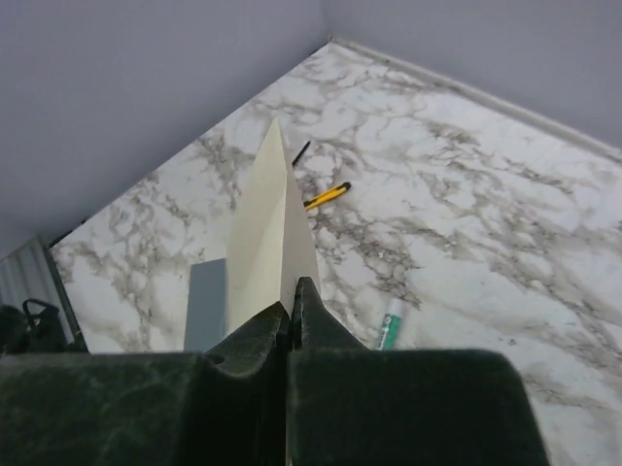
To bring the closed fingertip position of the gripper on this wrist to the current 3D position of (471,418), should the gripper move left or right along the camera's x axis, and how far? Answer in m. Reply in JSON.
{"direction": "right", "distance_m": 0.019}

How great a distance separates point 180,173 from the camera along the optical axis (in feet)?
2.367

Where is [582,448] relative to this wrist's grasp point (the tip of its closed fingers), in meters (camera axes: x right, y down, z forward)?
(0.256, 0.179, 0.202)

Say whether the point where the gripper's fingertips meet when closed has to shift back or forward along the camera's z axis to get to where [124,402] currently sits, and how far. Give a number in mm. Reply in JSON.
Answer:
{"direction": "back", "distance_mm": 117}

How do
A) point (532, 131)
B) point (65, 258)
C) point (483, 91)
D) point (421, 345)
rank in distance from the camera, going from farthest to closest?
point (65, 258), point (483, 91), point (532, 131), point (421, 345)

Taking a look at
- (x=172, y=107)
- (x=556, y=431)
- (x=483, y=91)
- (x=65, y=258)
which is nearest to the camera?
(x=556, y=431)

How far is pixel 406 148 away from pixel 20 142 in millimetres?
633

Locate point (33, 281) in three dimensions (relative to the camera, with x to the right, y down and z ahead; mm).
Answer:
(-496, 80, 666)

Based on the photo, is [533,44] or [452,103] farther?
[452,103]

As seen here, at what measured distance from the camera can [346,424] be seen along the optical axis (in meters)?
0.030

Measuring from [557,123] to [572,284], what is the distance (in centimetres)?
26.4

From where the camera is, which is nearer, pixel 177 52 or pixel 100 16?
pixel 100 16

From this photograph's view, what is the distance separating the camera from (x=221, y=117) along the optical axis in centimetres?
82.4

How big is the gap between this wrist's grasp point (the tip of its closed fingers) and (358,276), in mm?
366

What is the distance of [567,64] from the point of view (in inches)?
19.70

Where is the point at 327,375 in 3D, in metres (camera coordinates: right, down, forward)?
(0.001, 0.012, 0.033)

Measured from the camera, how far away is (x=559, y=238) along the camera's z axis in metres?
0.464

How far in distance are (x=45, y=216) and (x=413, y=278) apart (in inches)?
26.78

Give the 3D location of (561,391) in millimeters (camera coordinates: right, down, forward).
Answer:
(249, 157, 379)

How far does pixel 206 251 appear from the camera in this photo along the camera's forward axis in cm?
59.8

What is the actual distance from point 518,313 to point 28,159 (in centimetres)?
78.2

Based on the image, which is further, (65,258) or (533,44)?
(65,258)

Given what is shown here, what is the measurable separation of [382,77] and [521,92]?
25.0cm

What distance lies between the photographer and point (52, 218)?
0.723 meters

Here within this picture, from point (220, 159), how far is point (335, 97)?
0.248m

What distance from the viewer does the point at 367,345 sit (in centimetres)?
45.5

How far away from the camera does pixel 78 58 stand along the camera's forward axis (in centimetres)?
60.5
